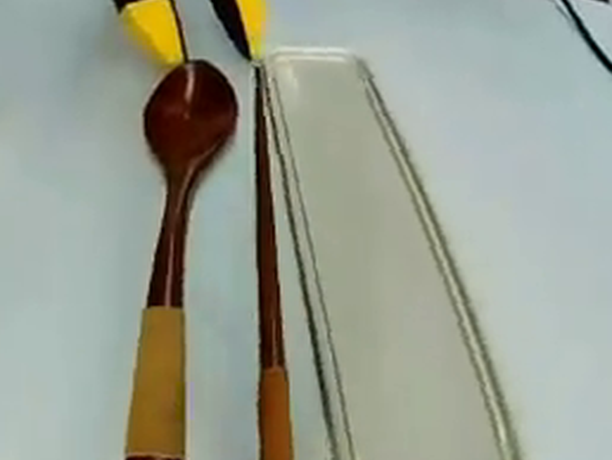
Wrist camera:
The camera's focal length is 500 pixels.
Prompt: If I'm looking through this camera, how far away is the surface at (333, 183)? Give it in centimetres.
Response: 20.2 cm

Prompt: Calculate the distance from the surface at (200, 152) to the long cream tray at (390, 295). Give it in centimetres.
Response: 9.1 cm

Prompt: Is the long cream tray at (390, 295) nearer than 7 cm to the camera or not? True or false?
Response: false

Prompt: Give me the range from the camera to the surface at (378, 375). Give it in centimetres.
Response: 14.7 cm

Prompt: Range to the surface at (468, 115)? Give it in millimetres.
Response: 256 mm

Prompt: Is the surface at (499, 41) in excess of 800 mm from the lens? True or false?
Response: false

